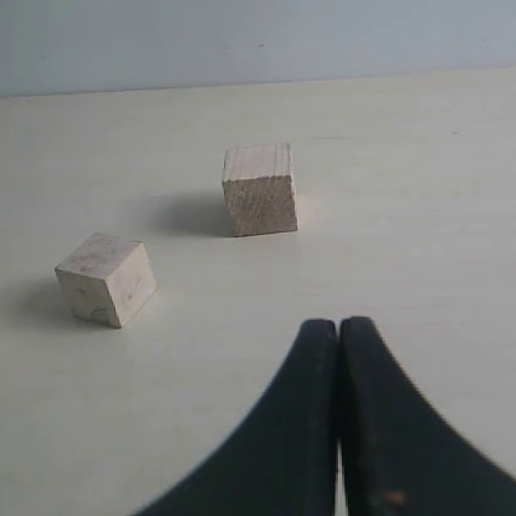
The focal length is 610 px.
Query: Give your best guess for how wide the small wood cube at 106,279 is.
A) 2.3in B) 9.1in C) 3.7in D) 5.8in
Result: A)
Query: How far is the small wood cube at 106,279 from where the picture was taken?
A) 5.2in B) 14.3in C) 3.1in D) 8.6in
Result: B)
